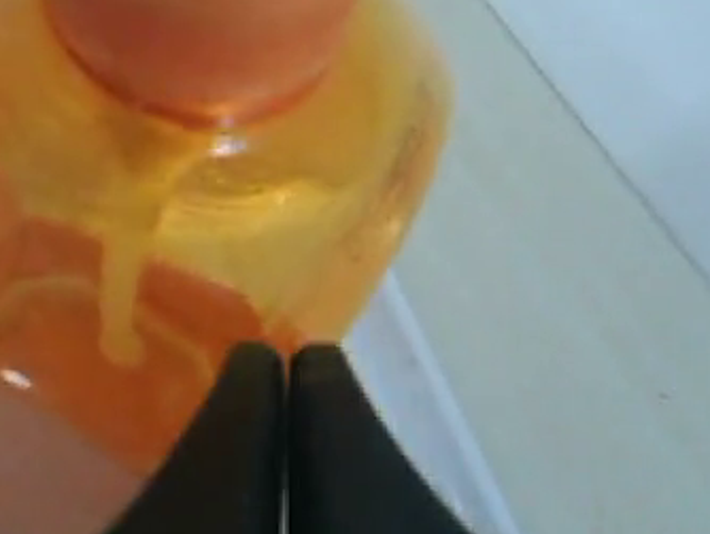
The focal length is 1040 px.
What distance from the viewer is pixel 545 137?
16.05 inches

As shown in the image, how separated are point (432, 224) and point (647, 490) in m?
0.110

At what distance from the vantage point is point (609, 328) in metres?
0.379

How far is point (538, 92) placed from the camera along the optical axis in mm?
416

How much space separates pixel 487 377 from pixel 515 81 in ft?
0.411

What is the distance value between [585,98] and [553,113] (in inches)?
0.59

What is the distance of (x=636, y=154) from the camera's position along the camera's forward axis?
409 millimetres

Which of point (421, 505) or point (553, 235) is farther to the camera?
point (553, 235)

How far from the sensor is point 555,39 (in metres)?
0.415

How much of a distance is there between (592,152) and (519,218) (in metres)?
0.049

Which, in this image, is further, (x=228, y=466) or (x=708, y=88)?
(x=708, y=88)

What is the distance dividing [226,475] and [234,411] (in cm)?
1.3

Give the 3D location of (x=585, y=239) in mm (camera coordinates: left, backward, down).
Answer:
(-85, -393, -11)

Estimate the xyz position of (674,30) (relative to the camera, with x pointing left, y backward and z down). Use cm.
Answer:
(-11.3, -37.0, -8.3)

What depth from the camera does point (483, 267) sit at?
374mm

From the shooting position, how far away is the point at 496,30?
1.385ft

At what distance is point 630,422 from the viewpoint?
366 millimetres

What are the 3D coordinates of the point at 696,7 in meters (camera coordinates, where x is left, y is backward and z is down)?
(-0.117, -0.359, -0.089)

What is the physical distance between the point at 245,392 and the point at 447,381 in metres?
0.245

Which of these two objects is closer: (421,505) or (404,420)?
(421,505)

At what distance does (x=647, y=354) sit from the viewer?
0.380 meters
